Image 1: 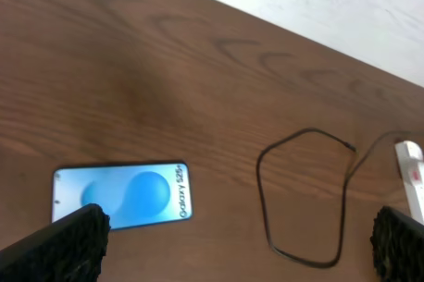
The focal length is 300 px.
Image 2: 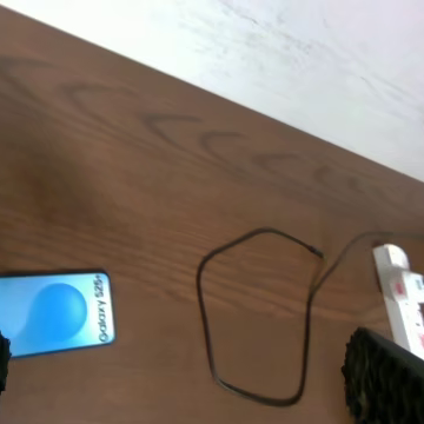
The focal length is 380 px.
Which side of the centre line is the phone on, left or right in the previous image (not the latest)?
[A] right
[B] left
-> B
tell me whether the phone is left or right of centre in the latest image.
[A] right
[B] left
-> B
